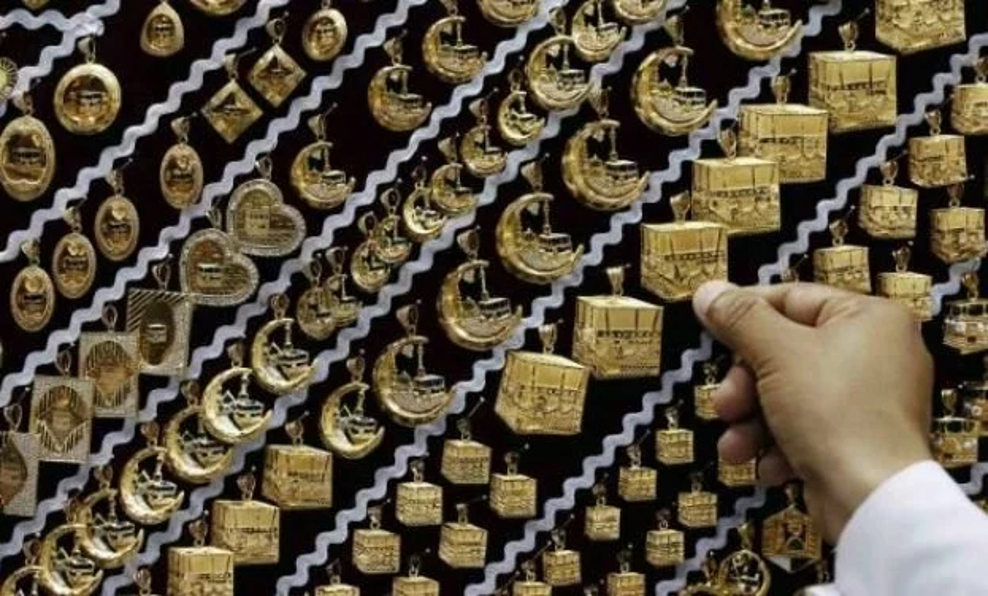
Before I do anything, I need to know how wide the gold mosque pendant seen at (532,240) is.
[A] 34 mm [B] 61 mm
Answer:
A
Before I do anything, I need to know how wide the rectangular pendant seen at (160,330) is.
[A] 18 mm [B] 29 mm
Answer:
B
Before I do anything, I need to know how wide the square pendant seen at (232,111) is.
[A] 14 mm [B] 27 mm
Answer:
B
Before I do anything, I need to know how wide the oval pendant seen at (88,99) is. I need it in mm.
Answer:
31 mm
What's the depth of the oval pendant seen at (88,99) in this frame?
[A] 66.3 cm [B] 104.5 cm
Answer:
B
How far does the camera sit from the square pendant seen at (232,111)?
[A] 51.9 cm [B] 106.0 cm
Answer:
B
